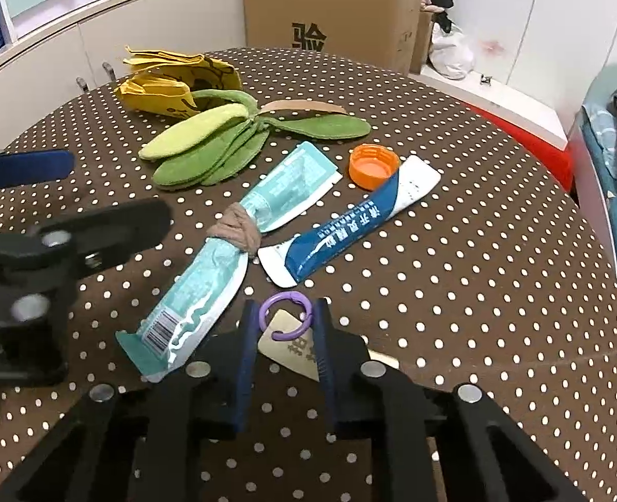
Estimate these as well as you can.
| the point at (126, 371) z-depth | 110 millimetres |
| the point at (503, 61) distance to camera | 996 millimetres |
| the point at (409, 300)–the point at (425, 447) distance | 87 millimetres |
| distance camera to the point at (476, 467) | 48 millimetres |
| depth to the point at (425, 447) | 54 millimetres |
